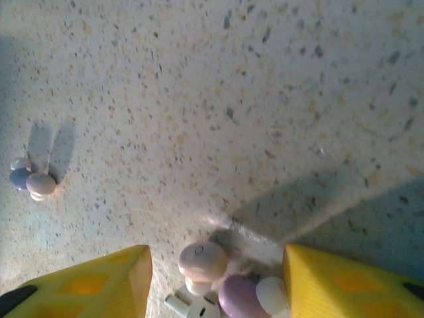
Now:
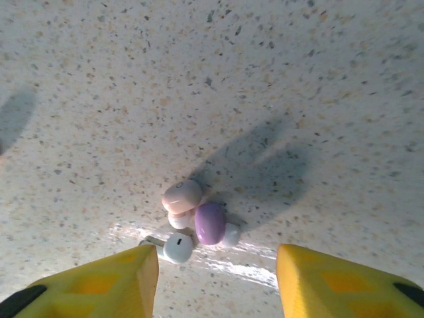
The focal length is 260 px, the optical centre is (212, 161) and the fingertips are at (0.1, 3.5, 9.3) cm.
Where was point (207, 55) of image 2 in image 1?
[226, 76]
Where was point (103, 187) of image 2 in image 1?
[133, 229]
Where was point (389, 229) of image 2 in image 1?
out of view
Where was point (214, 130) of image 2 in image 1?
[240, 179]
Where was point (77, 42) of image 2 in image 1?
[98, 73]
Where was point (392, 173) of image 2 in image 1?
out of view
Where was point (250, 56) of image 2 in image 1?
[286, 73]
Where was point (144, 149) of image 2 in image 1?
[165, 193]
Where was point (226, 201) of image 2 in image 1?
[260, 273]
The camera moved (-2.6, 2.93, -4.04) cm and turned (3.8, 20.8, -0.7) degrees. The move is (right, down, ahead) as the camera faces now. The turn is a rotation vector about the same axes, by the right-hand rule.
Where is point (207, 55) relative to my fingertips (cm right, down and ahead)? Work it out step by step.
Same point in image 1: (226, 76)
Lens distortion: small
With the camera's turn undone = (226, 76) rotated by (-3.8, -20.8, 0.7) degrees = (131, 91)
Shift in x = 131 - 207 = -76 px
Pixels from centre = 131 - 212 = -81 px
Depth = (focal length · move right - pixels from centre · move ahead) / shift = (260 · (-2.6) - (-81) · (-4.04)) / (-76) = (-676 - 327.24) / (-76) = -1003.24 / (-76) = 13.2 cm
Right of the camera = (x - centre x) · depth / focal length = (207 - 212) · 13.2 / 260 = -0.3 cm
Down from the camera = (y - centre y) · depth / focal length = (55 - 161) · 13.2 / 260 = -5.4 cm
From the fingertips = (right, down, depth) - fingertips = (-0.3, -5.4, 13.2) - (0.1, 3.5, 9.3) = (-0.4, -8.9, 3.9) cm
Between the fingers? no
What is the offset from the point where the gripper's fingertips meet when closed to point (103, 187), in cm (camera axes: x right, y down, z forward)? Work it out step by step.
Same point in image 1: (133, 229)
Lens distortion: small
With the camera's turn undone = (133, 229) rotated by (-3.8, -20.8, 0.7) degrees = (6, 263)
Shift in x = 6 - 103 = -97 px
Pixels from centre = 6 - 212 = -206 px
Depth = (focal length · move right - pixels from centre · move ahead) / shift = (260 · (-2.6) - (-206) · (-4.04)) / (-97) = (-676 - 832.24) / (-97) = -1508.24 / (-97) = 15.5 cm
Right of the camera = (x - centre x) · depth / focal length = (103 - 212) · 15.5 / 260 = -6.5 cm
Down from the camera = (y - centre y) · depth / focal length = (187 - 161) · 15.5 / 260 = 1.6 cm
From the fingertips = (right, down, depth) - fingertips = (-6.5, 1.6, 15.5) - (0.1, 3.5, 9.3) = (-6.6, -1.9, 6.2) cm
Between the fingers? no
